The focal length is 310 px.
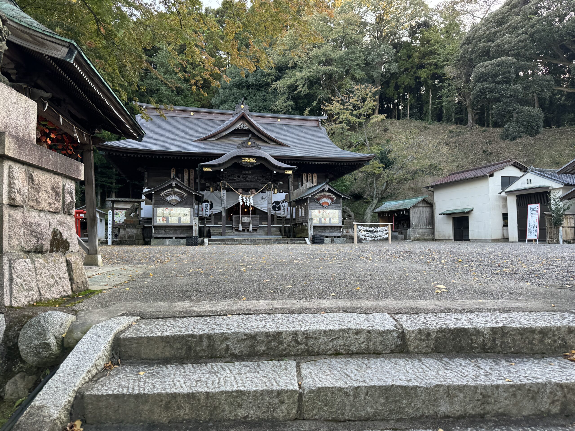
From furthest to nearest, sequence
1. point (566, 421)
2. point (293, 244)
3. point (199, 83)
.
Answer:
point (293, 244)
point (199, 83)
point (566, 421)

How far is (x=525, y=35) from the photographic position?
2305 centimetres

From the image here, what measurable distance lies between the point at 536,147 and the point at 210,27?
26.9m

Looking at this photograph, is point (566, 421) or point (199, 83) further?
point (199, 83)

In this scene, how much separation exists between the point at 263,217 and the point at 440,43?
29.1m

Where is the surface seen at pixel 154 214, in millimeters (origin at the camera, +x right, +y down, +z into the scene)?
(-5424, -59, 12445)

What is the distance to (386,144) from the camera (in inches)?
837

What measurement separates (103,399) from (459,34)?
4047 centimetres

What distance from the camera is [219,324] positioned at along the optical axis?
6.28 feet

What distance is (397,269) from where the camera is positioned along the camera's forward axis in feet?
15.8

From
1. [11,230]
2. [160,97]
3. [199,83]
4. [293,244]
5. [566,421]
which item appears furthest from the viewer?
[160,97]

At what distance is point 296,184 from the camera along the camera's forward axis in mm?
17234

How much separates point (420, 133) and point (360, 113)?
13.4m

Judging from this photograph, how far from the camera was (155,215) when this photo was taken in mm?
12422

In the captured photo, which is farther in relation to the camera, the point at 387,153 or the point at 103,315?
the point at 387,153

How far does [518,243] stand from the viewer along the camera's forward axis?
42.5 feet

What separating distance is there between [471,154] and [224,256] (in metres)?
25.4

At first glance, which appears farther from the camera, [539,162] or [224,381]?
[539,162]

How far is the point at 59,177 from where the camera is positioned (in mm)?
2600

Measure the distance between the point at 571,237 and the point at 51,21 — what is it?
17.6 m

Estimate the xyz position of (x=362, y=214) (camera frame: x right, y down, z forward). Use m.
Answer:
(5.74, -0.11, 23.50)

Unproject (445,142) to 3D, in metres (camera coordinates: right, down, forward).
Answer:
(14.54, -6.73, 28.06)

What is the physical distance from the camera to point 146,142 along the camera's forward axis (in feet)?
50.6
